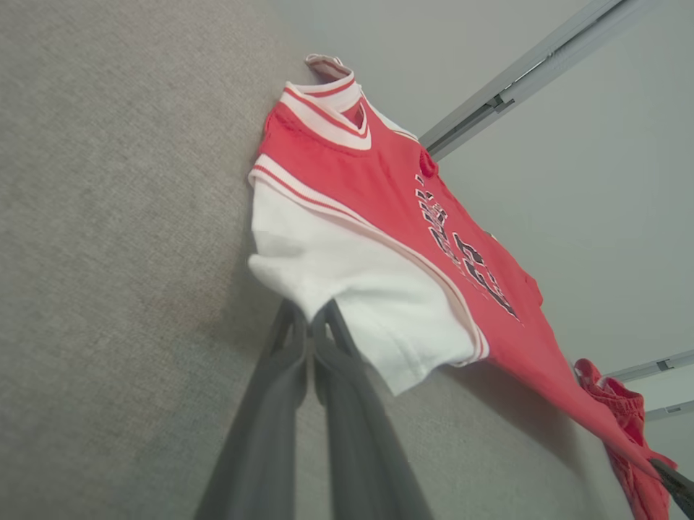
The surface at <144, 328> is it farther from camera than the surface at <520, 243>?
No.
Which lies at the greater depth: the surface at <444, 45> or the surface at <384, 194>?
The surface at <444, 45>.
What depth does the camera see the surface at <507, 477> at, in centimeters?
23.6cm.
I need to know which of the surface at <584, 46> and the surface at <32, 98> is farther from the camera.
The surface at <584, 46>.
